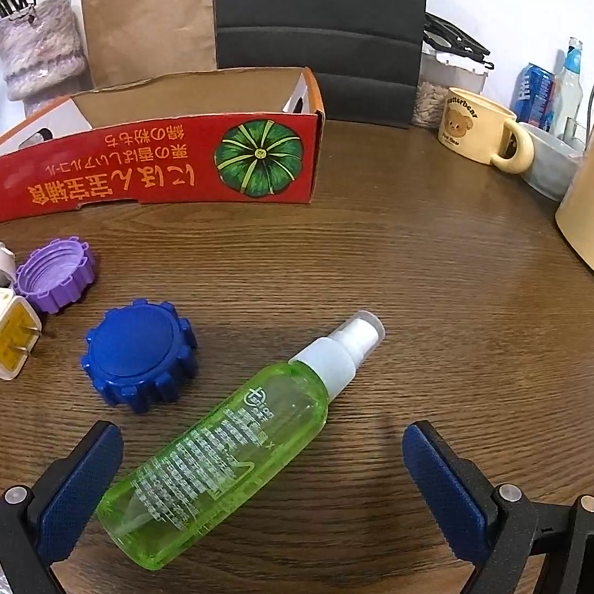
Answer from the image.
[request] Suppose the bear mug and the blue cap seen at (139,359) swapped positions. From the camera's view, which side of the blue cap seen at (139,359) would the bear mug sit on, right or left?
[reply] left
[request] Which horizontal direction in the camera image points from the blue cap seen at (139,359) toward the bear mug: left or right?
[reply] right
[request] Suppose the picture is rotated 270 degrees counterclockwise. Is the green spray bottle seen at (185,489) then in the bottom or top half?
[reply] top
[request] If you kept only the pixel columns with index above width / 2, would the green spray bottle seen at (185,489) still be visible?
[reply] no
